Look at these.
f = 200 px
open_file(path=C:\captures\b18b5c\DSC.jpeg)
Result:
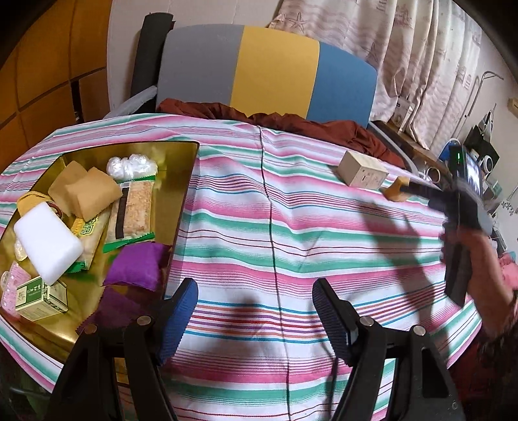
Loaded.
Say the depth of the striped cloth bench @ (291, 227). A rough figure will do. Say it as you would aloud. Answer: Twenty-five centimetres.
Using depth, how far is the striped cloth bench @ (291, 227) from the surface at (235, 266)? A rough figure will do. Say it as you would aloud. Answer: Ten centimetres.
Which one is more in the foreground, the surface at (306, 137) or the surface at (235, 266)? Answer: The surface at (235, 266).
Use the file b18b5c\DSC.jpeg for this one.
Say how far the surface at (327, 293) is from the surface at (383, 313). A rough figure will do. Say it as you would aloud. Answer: Fifteen centimetres.
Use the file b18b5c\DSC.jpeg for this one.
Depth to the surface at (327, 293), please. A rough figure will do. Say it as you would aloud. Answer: Nine centimetres.
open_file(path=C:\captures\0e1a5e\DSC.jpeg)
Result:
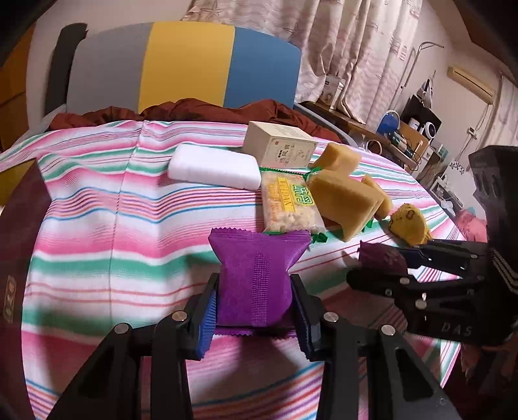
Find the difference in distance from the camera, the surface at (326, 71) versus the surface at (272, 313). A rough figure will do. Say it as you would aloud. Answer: Eighty-three centimetres.
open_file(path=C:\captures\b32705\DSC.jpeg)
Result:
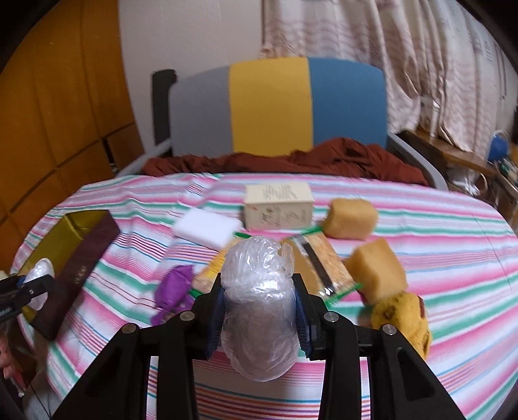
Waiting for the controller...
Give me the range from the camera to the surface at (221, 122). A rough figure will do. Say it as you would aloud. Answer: Eighty-five centimetres.
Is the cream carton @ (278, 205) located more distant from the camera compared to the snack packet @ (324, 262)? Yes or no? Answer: Yes.
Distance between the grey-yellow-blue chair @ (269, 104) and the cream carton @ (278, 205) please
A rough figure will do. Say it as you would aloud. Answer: Seventy-two centimetres.
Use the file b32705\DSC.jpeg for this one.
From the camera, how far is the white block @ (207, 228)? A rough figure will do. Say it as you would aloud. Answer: Twenty-seven centimetres.
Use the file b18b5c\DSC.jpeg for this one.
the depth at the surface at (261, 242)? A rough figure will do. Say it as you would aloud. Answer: Twenty-one centimetres.
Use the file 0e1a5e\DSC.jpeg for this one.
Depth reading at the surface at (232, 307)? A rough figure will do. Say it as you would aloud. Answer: Nine centimetres.
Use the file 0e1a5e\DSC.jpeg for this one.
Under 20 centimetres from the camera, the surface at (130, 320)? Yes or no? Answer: Yes.
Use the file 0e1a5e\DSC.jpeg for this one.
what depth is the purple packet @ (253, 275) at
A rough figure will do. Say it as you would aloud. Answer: Ten centimetres.
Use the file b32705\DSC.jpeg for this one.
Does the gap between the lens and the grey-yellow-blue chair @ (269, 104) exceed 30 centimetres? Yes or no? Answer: Yes.
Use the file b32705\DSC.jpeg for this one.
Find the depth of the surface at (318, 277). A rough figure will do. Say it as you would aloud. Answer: Twenty centimetres.
